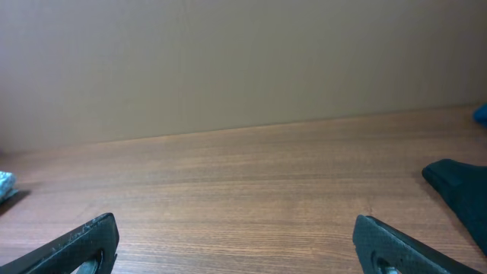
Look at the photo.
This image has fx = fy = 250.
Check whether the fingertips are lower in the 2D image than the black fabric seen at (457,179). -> yes
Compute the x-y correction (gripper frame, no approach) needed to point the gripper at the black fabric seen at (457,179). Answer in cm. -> right by 27.1 cm; down by 10.6 cm
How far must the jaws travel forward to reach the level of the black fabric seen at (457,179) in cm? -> 18.8 cm
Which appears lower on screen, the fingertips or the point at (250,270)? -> the point at (250,270)
